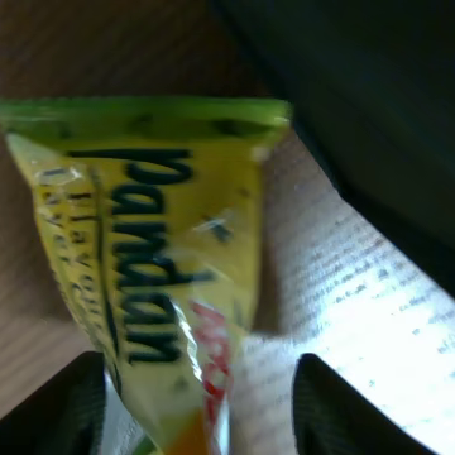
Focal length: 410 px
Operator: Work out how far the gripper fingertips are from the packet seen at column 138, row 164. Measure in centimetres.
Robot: 5.1 centimetres
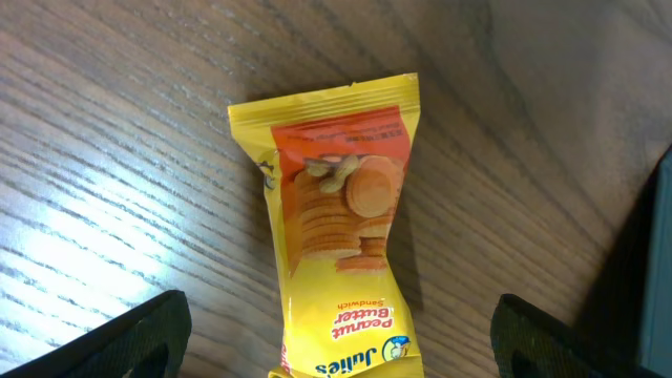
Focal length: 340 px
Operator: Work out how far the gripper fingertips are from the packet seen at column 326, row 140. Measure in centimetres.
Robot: 5.4 centimetres
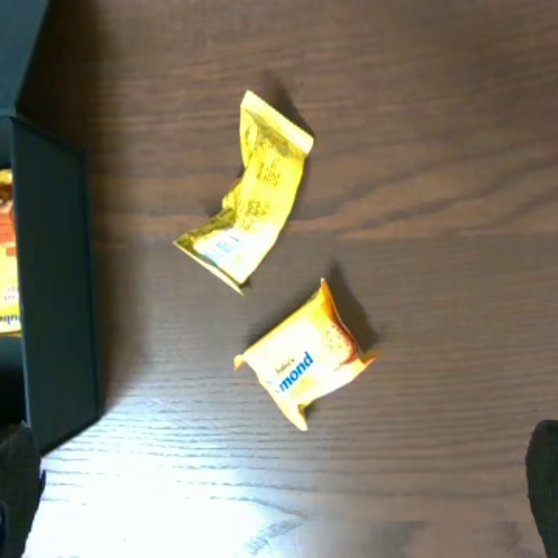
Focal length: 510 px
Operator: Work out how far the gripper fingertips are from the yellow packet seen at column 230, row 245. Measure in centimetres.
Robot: 20.9 centimetres
